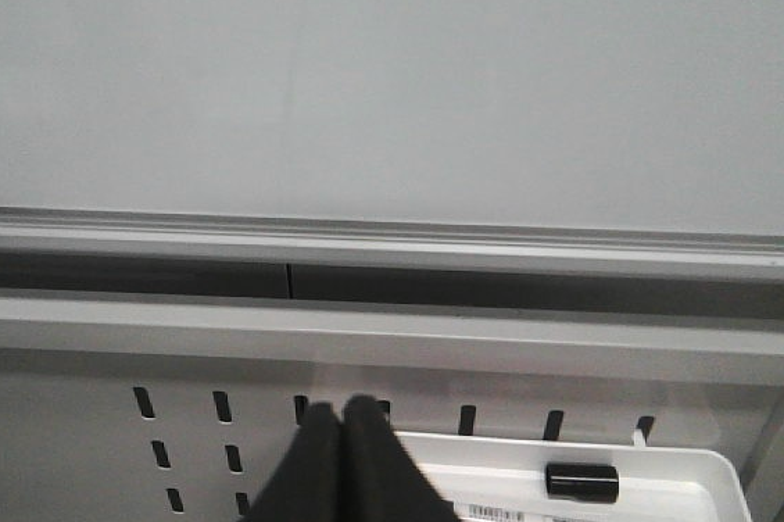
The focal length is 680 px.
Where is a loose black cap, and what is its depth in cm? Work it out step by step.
Location: (580, 481)
Endpoints: (546, 483), (618, 483)
Size in the image = 618 - 546 = 72 px
Physical size ≈ 3.2 cm
Depth = focal length × physical size / size in the image = 680 × 3.2 / 72 = 30.2 cm
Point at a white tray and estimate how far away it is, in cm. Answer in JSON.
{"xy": [730, 504], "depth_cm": 30.4}
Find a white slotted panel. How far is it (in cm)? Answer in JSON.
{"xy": [38, 475], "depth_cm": 39.6}
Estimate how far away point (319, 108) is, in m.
0.229
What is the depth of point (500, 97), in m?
0.221
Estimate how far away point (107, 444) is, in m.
0.378
